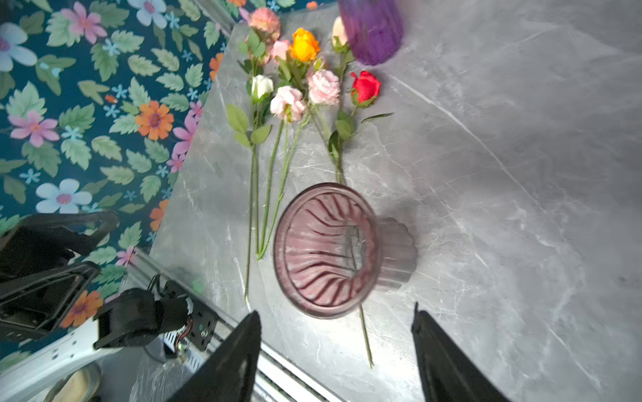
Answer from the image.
Q1. how much further forward from the gripper tips to the purple vase at [371, 18]
Tell me briefly.
A1. Close to 39.9 cm.

Q2. How far do I need to slide sideways to line up with the purple vase at [371, 18]? Tell me briefly.
A2. About 6.4 cm to the right.

Q3. From what the wrist cam shows, up or down to be dead-on the purple vase at [371, 18]? Tell me briefly.
A3. In the picture, up.

